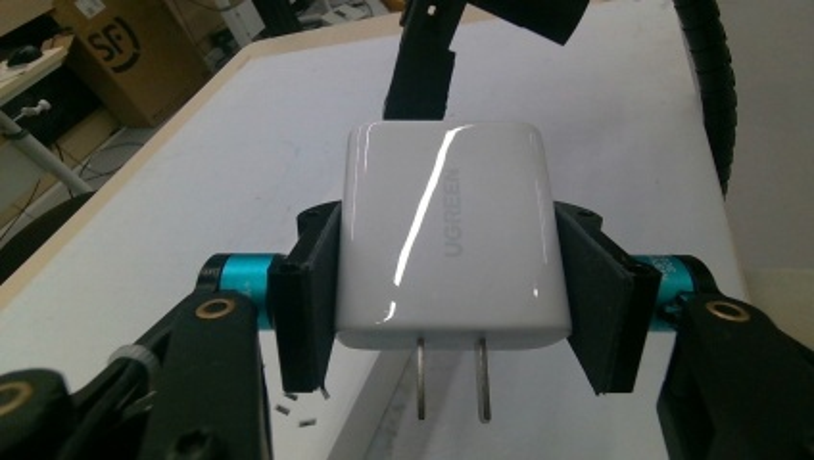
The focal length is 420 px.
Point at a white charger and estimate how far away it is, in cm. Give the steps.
Position in the image: (454, 278)
Edges: (339, 268), (562, 273)
Span in pixels = √((562 - 339)² + (273 - 268)²) = 223 px
True span ≈ 4.7 cm
Distance = focal length × true span / span in pixels = 420 × 4.7 / 223 = 8.9 cm
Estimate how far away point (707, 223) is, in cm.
21.2
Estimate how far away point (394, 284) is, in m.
0.085
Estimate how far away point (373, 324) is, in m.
0.083
